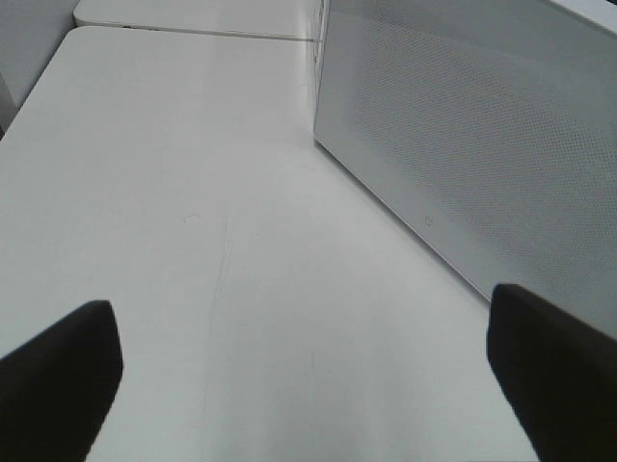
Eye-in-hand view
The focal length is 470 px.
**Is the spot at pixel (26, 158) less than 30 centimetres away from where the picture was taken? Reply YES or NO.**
NO.

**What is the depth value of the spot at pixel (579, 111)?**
28.4 centimetres.

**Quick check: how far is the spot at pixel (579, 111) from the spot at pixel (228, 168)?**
33.4 centimetres.

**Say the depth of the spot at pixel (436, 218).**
42.9 centimetres.

